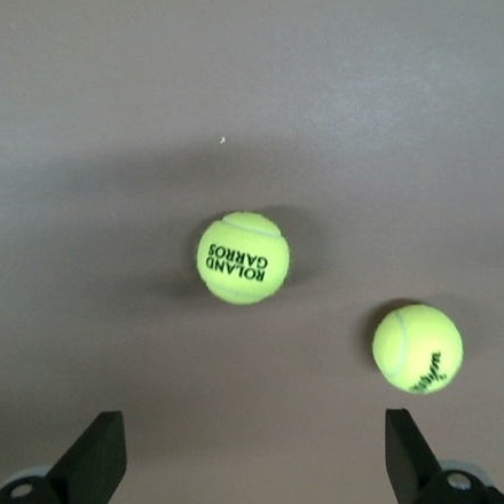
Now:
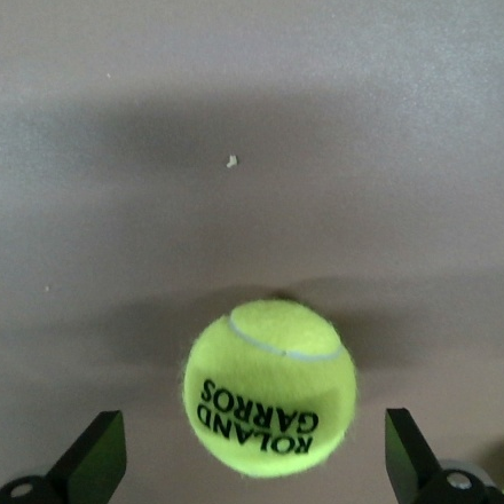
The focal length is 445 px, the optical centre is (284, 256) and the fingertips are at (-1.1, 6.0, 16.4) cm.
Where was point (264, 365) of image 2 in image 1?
[240, 234]
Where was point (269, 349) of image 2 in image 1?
[243, 228]
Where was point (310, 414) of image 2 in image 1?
[263, 258]
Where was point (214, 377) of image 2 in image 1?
[216, 242]
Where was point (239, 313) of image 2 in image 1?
[227, 217]
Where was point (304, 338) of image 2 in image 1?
[260, 225]
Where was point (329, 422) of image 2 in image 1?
[274, 265]
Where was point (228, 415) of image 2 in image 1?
[222, 258]
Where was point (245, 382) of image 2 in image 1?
[231, 242]
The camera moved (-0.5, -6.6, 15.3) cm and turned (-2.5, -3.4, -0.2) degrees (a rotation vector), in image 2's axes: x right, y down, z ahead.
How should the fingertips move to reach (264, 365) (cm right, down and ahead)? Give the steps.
In image 1: (240, 234)
Lens distortion: small
Corrected for the turn = (240, 234) rotated by (2.5, 3.4, 0.2) degrees = (267, 214)
Parallax in y = 214 - 365 = -151 px
Pixels from centre = 214 - 256 = -42 px
Depth = (focal length · move down - pixels from centre · move ahead) / parallax = (445 · (-6.6) - (-42) · 15.3) / (-151) = (-2937 - (-642.6)) / (-151) = -2294.4 / (-151) = 15.2 cm
Right of the camera = (x - centre x) · depth / focal length = (264 - 284) · 15.2 / 445 = -0.7 cm
Down from the camera = (y - centre y) · depth / focal length = (365 - 256) · 15.2 / 445 = 3.7 cm
From the fingertips = (right, down, depth) - fingertips = (-0.7, 3.7, 15.2) - (-1.1, 6.0, 16.4) = (0.4, -2.3, -1.2) cm
Is that point where the fingertips would close? no
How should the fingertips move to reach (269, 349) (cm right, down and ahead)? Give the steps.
In image 1: (243, 228)
Lens distortion: small
Corrected for the turn = (243, 228) rotated by (2.5, 3.4, 0.2) degrees = (270, 208)
Parallax in y = 208 - 349 = -141 px
Pixels from centre = 208 - 256 = -48 px
Depth = (focal length · move down - pixels from centre · move ahead) / parallax = (445 · (-6.6) - (-48) · 15.3) / (-141) = (-2937 - (-734.4)) / (-141) = -2202.6 / (-141) = 15.6 cm
Right of the camera = (x - centre x) · depth / focal length = (269 - 284) · 15.6 / 445 = -0.5 cm
Down from the camera = (y - centre y) · depth / focal length = (349 - 256) · 15.6 / 445 = 3.3 cm
From the fingertips = (right, down, depth) - fingertips = (-0.5, 3.3, 15.6) - (-1.1, 6.0, 16.4) = (0.6, -2.7, -0.8) cm
Is that point where the fingertips would close? no
